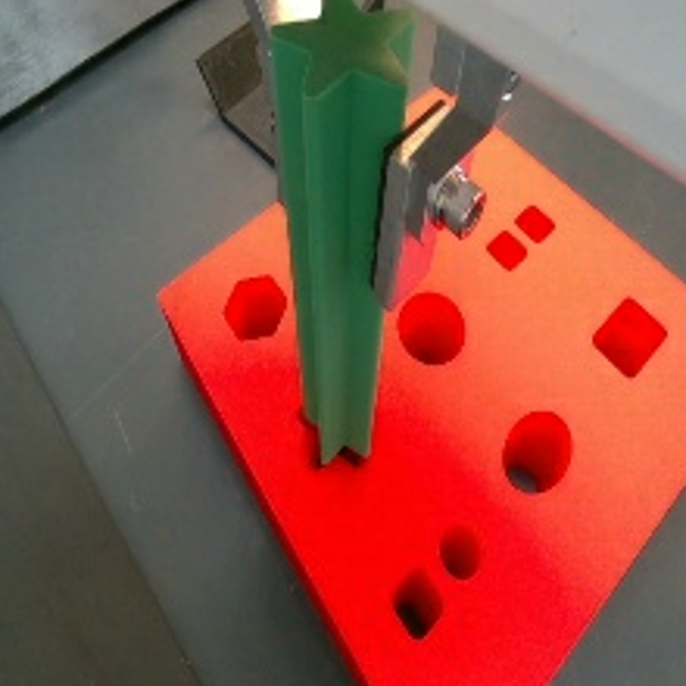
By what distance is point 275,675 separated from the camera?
237 millimetres

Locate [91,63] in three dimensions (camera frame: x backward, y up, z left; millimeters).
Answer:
(-463, 208, 249)

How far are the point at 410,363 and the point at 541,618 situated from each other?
0.102 m

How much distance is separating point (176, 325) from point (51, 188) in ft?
0.700

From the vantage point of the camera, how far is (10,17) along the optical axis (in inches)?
16.40

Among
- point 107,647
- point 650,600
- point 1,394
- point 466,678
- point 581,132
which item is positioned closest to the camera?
point 466,678

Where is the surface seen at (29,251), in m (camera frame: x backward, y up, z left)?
(-0.359, 0.053, 0.240)

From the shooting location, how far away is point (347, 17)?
0.419ft

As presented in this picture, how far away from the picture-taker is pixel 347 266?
15.2 cm

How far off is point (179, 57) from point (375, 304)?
1.324ft

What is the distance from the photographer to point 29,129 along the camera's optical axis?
42.3 cm

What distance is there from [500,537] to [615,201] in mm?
250

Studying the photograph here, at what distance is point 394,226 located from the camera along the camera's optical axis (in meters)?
0.124

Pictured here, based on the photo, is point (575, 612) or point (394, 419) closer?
point (575, 612)

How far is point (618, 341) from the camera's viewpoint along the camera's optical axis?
11.12 inches

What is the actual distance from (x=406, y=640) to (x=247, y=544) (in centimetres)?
10.2

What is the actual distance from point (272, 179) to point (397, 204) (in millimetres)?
285

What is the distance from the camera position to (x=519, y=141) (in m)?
0.399

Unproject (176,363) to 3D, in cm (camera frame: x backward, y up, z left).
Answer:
(-31.3, -1.0, 10.9)

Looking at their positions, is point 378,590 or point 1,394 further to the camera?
point 1,394

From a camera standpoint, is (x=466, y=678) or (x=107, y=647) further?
(x=107, y=647)

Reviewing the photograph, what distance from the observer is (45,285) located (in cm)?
34.4

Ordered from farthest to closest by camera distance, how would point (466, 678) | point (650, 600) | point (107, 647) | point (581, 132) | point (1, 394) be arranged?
point (581, 132) > point (1, 394) > point (650, 600) > point (107, 647) > point (466, 678)
